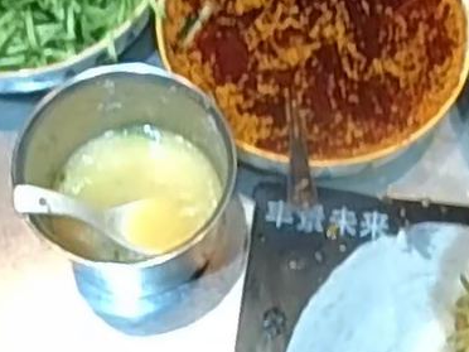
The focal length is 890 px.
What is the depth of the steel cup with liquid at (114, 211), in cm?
61.6
